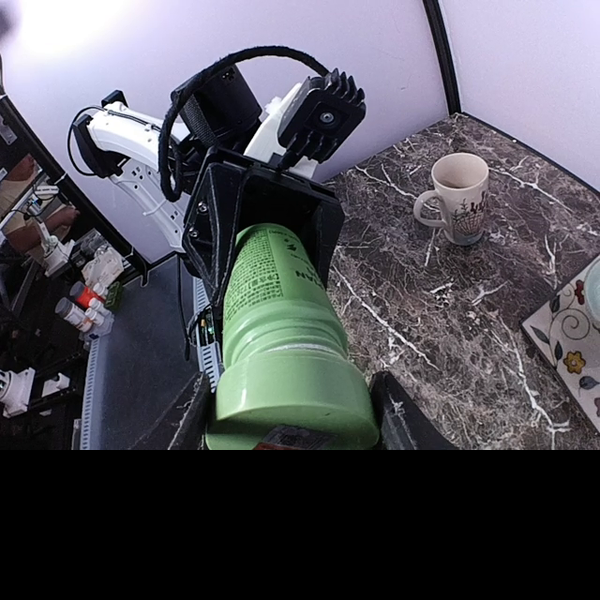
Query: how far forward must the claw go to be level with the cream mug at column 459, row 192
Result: 34.0cm
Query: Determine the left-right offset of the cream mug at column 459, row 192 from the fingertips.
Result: right: 24.4cm
